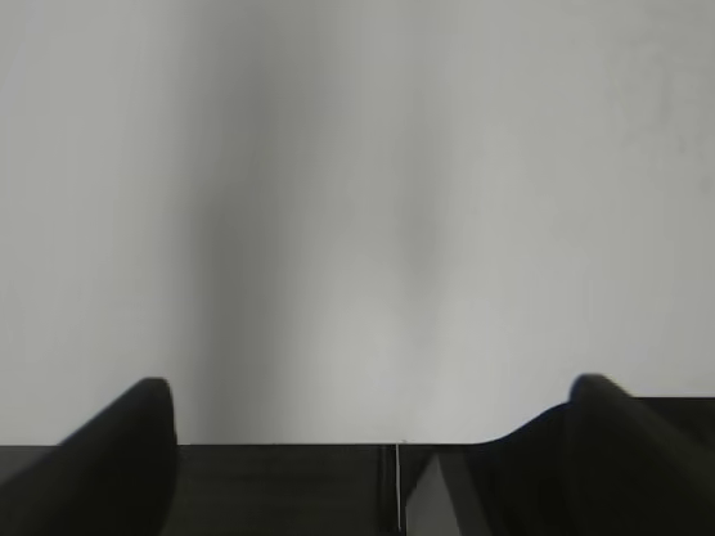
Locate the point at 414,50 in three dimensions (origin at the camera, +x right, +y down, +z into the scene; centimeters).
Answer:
(3.0, -11.4, 32.8)

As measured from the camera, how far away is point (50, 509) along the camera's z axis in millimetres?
80

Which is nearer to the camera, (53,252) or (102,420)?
(102,420)

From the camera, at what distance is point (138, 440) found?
104 mm

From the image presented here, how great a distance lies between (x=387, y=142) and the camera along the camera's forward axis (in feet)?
1.08

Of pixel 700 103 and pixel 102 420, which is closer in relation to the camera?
pixel 102 420

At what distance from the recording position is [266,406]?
0.33 meters

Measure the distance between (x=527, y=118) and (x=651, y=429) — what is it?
0.26m

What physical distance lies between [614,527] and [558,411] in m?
0.23

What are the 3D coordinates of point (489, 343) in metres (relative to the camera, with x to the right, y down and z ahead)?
(0.068, 0.039, 0.328)

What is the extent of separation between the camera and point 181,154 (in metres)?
0.34

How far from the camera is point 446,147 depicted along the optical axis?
1.077 ft

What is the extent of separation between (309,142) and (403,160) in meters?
0.05

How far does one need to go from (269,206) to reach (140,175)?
71 millimetres

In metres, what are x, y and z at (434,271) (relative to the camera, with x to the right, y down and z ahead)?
(0.040, 0.002, 0.329)

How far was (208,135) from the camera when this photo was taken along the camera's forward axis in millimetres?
335

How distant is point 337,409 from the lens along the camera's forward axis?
1.090 feet

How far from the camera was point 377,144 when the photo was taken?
330 mm

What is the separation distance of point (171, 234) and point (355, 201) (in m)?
0.10

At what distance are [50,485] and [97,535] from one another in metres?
0.01
